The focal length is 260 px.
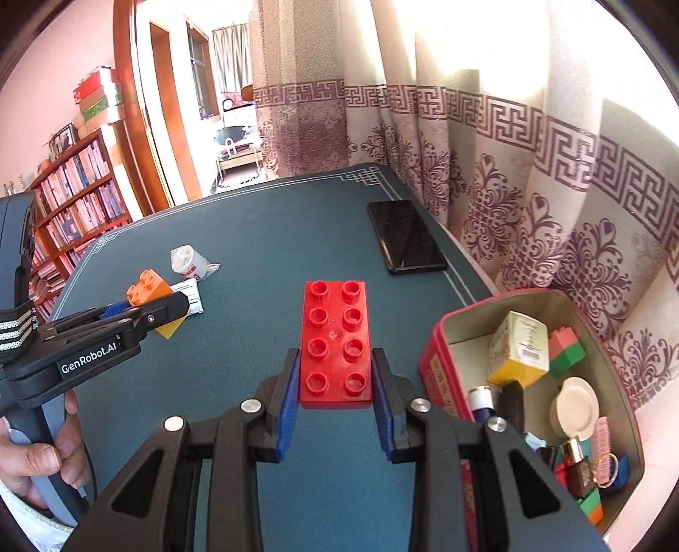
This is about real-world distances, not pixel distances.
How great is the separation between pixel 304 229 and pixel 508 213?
285 millimetres

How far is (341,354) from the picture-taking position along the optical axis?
10.9cm

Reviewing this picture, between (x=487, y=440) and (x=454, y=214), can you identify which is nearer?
(x=487, y=440)

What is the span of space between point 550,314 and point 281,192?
0.49 m

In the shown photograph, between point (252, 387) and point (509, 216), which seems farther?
point (509, 216)

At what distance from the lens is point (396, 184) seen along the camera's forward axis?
46.9cm

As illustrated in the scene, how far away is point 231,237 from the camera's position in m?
0.39

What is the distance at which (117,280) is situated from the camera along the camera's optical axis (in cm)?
34.6

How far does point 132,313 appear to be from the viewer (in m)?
0.12

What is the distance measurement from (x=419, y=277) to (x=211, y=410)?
26.8 centimetres

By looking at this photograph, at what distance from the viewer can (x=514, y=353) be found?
17.0 centimetres

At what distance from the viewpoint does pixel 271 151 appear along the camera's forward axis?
1.723ft

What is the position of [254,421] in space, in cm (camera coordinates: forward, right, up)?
(7.1, -2.5, -4.0)

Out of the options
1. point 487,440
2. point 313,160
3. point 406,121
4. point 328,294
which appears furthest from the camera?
point 313,160

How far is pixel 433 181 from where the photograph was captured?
1.135ft

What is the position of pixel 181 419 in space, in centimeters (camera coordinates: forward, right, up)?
(6.4, -4.8, -4.0)

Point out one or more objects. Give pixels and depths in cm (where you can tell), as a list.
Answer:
- red brick (335, 340): 11.3 cm
- yellow-based carton (520, 350): 17.0 cm
- bookshelf (77, 191)

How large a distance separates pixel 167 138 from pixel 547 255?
177.9 cm
